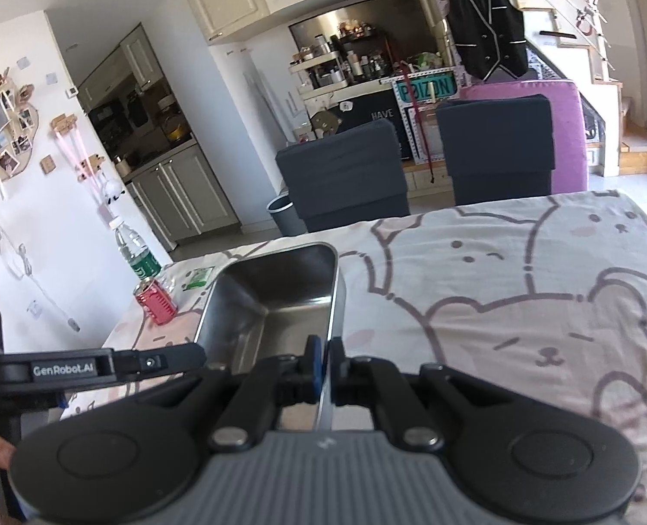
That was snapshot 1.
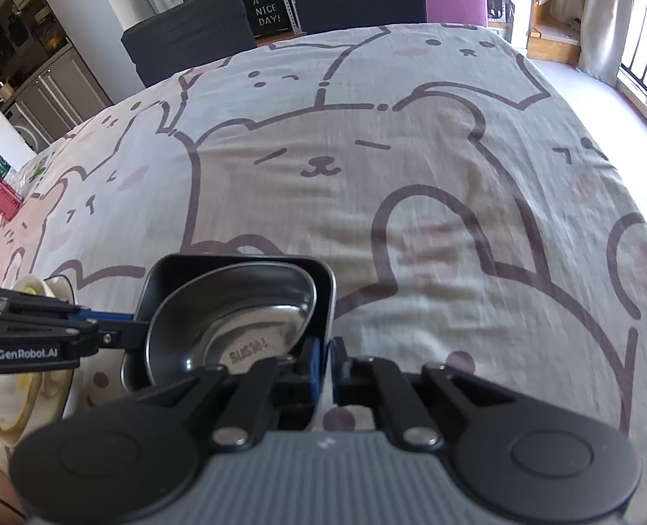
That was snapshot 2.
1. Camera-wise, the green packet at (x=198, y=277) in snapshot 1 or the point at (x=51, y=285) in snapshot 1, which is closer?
green packet at (x=198, y=277) in snapshot 1
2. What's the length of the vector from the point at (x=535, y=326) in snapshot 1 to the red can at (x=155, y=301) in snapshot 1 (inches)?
26.7
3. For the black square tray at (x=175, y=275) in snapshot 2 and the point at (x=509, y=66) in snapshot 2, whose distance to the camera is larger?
point at (x=509, y=66) in snapshot 2
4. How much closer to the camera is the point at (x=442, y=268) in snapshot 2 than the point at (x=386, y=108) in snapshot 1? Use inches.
65.0
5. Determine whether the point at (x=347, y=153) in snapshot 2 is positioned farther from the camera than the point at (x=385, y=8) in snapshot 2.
No
